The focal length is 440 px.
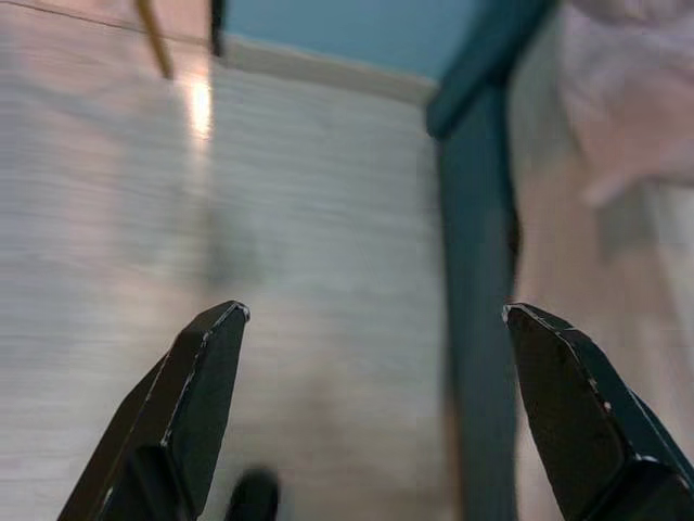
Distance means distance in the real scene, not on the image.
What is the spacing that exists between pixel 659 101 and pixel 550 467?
426 mm

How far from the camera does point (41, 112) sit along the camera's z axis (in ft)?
2.557

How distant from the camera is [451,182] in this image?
0.830 m

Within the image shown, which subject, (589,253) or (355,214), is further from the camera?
(355,214)

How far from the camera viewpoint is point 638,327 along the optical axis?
404mm

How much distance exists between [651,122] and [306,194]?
1.835 ft

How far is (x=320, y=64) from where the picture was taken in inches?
33.74

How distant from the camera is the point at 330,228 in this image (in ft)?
2.702

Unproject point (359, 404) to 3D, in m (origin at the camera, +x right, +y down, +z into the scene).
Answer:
(0.020, 0.251, 0.764)

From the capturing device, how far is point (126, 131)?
0.796 m

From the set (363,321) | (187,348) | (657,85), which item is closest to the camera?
(187,348)

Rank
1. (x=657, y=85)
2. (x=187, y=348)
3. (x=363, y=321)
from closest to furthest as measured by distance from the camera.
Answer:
(x=187, y=348), (x=657, y=85), (x=363, y=321)

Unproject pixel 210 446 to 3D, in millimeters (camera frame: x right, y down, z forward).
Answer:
(-26, 36, 85)

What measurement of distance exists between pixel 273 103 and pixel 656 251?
70.1 cm

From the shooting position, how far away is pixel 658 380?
0.383m

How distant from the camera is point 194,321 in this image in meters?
0.092

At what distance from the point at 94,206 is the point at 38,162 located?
0.124 m

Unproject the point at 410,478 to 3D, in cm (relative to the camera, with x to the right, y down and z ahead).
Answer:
(10.8, 37.7, 75.9)

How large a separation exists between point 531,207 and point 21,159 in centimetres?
81.9

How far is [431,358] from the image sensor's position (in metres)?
0.809

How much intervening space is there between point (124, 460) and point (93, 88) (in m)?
0.917

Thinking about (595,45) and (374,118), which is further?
(374,118)

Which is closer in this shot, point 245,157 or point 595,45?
point 595,45
